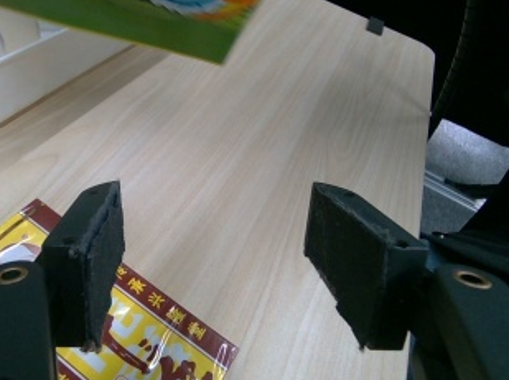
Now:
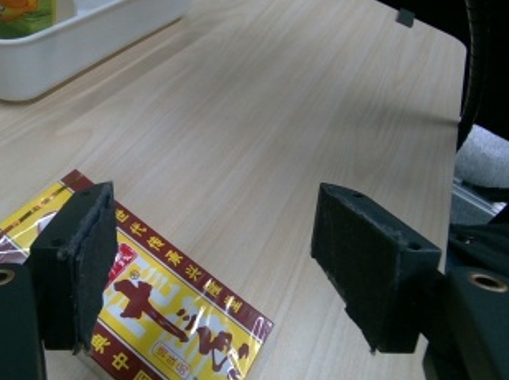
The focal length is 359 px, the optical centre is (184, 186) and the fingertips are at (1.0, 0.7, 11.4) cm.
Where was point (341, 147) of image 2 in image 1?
[312, 160]
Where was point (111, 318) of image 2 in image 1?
[71, 354]
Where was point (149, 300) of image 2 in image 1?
[110, 331]
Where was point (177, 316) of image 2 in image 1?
[138, 347]
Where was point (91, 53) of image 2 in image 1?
[56, 76]
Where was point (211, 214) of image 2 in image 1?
[179, 236]
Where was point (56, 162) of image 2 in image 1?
[19, 190]
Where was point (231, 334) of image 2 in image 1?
[194, 363]
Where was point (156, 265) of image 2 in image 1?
[118, 295]
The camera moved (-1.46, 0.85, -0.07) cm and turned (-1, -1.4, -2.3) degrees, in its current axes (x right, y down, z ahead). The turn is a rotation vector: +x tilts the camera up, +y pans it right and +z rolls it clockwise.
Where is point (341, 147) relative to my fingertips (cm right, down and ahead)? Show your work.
Same point in image 1: (312, 160)
Lens distortion: small
Corrected for the turn = (312, 160) rotated by (1, 1.4, 2.3) degrees = (323, 159)
Disparity in x = 323 - 341 = -18 px
Pixels from centre = 323 - 184 = 139 px
Depth = (focal length * move right - pixels from centre * move ahead) / disparity = (359 * (-1.46) - 139 * (-0.07)) / (-18) = (-524.14 - (-9.73)) / (-18) = -514.41 / (-18) = 28.6 cm
Right of the camera = (x - centre x) * depth / focal length = (341 - 184) * 28.6 / 359 = 12.5 cm
Down from the camera = (y - centre y) * depth / focal length = (147 - 186) * 28.6 / 359 = -3.1 cm
From the fingertips = (right, down, depth) - fingertips = (12.5, -3.1, 28.6) - (1.0, 0.7, 11.4) = (11.5, -3.8, 17.2) cm
If I closed now, would that point be between the fingertips? no
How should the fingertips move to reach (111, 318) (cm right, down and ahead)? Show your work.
Same point in image 1: (71, 354)
Lens distortion: small
Corrected for the turn = (71, 354) rotated by (1, 1.4, 2.3) degrees = (75, 341)
Disparity in x = 75 - 111 = -36 px
Pixels from centre = 75 - 184 = -109 px
Depth = (focal length * move right - pixels from centre * move ahead) / disparity = (359 * (-1.46) - (-109) * (-0.07)) / (-36) = (-524.14 - 7.63) / (-36) = -531.77 / (-36) = 14.8 cm
Right of the camera = (x - centre x) * depth / focal length = (111 - 184) * 14.8 / 359 = -3.0 cm
Down from the camera = (y - centre y) * depth / focal length = (318 - 186) * 14.8 / 359 = 5.4 cm
From the fingertips = (right, down, depth) - fingertips = (-3.0, 5.4, 14.8) - (1.0, 0.7, 11.4) = (-4.0, 4.7, 3.4) cm
If I closed now, would that point be between the fingertips? no
